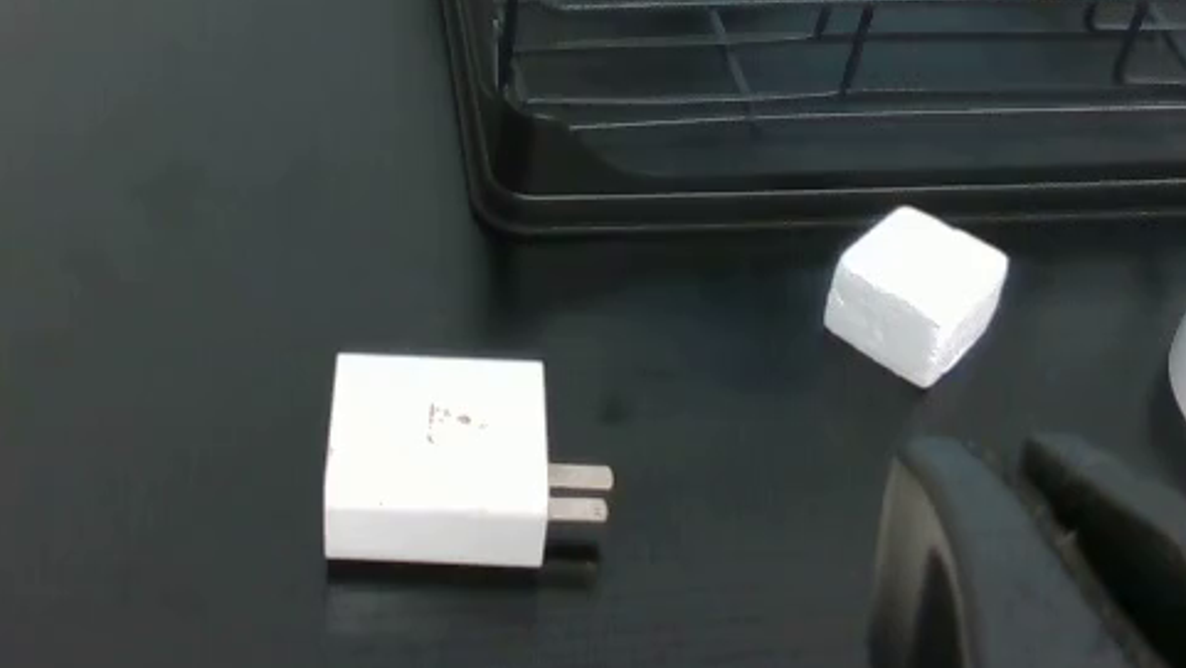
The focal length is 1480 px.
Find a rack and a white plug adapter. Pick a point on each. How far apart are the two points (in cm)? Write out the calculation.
Rack: at (657, 77), depth: about 49.0 cm
White plug adapter: at (442, 476), depth: about 34.4 cm
Offset across the image: about 12.5 cm
Depth offset = 49.0 - 34.4 = 14.6 cm
Total distance = sqrt(offset across the image^2 + depth offset^2) = sqrt(12.5^2 + 14.6^2) = 19.2 cm
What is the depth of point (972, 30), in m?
0.516
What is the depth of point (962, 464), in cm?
10.4
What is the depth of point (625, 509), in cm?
37.3
